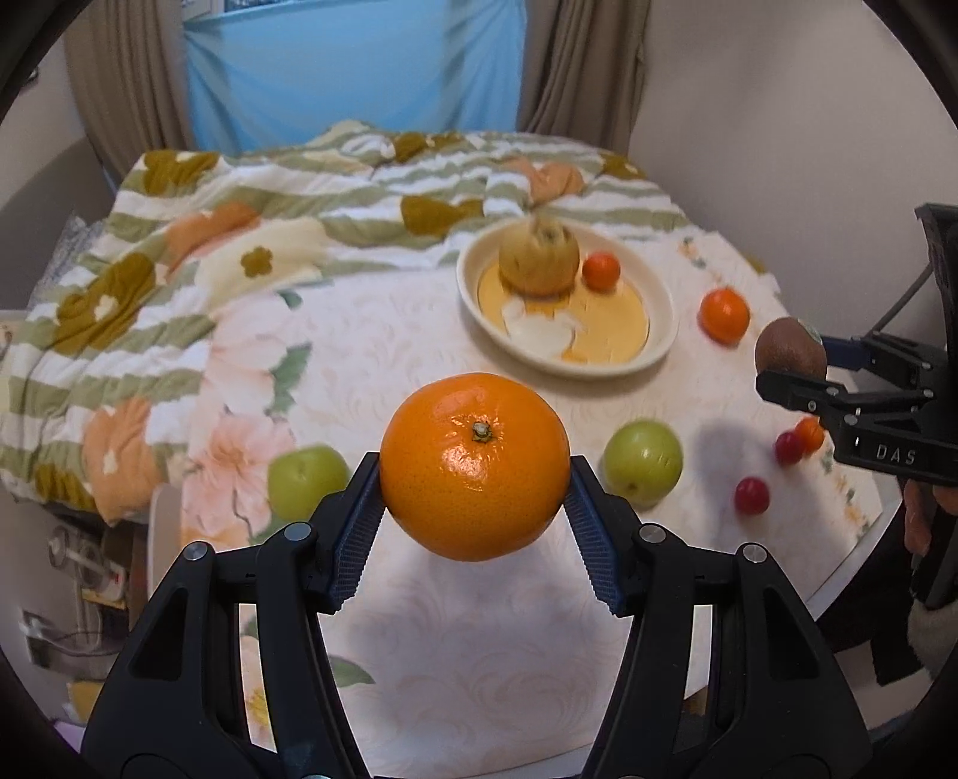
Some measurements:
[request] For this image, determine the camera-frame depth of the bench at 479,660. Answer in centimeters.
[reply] Estimated at 16.1 centimeters.
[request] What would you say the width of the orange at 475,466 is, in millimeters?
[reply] Best guess: 53 millimeters.
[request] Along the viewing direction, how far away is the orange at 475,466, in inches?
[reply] Approximately 3.5 inches.
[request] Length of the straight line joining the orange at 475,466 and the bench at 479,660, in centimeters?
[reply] I get 16.0 centimeters.
